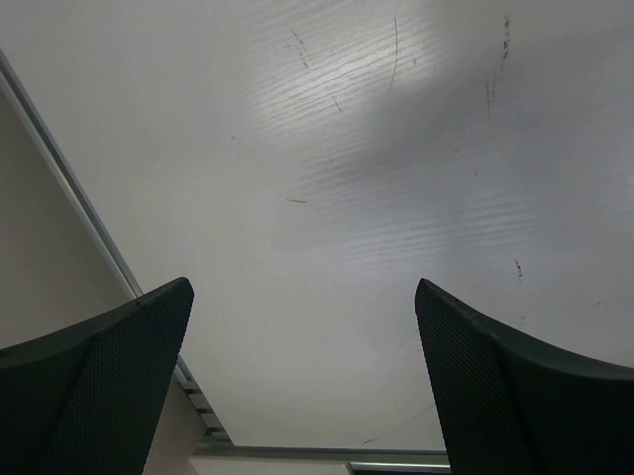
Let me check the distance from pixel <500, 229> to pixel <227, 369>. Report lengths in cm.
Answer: Somewhere around 26.5 cm.
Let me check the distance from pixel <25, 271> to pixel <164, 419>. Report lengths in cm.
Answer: Somewhere around 20.3 cm.
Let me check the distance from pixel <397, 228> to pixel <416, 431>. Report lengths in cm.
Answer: Somewhere around 19.0 cm.
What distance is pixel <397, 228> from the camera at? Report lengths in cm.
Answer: It's about 25.0 cm away.
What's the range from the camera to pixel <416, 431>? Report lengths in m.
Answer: The depth is 0.328 m.
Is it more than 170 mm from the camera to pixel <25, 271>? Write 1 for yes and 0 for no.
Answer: 1
